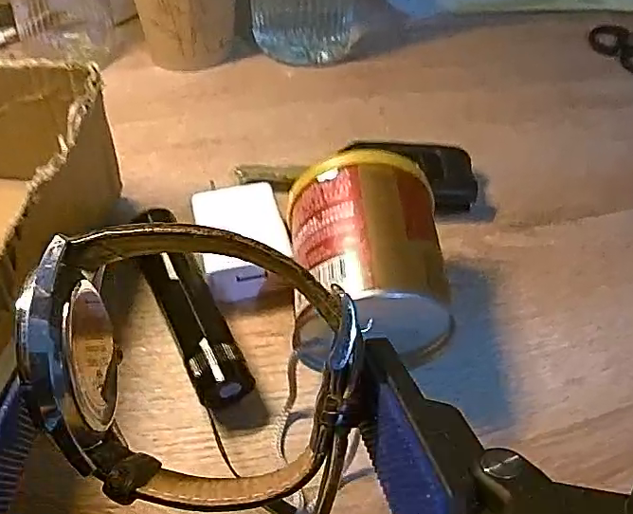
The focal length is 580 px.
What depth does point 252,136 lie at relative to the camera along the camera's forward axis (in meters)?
0.296

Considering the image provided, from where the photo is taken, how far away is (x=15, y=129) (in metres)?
0.235

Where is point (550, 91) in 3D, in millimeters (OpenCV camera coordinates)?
(149, -97, 334)

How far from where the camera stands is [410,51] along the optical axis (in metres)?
0.355

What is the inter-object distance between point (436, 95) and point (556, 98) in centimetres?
8.1

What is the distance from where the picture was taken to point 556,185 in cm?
28.3

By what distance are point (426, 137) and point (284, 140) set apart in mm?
76

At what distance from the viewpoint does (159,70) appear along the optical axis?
332 mm

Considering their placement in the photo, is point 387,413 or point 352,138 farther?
point 352,138

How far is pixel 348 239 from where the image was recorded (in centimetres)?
18.6

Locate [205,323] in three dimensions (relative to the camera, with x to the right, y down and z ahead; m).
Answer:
(-0.039, 0.024, 0.203)

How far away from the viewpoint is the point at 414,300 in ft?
0.577

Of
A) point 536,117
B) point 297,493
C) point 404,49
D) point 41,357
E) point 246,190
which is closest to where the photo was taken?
point 41,357

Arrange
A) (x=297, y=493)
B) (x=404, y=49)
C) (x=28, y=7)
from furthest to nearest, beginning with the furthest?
1. (x=404, y=49)
2. (x=28, y=7)
3. (x=297, y=493)

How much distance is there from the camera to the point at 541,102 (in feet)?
1.074

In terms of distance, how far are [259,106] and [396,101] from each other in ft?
0.256

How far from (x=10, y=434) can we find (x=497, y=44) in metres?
0.373

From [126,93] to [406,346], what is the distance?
22.2cm

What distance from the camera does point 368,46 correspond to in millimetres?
357

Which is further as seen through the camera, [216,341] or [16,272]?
[216,341]

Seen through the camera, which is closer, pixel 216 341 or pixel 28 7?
pixel 216 341

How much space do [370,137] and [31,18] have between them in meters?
0.204

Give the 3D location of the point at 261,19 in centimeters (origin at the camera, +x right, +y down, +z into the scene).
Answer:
(-3.0, -14.2, 32.9)
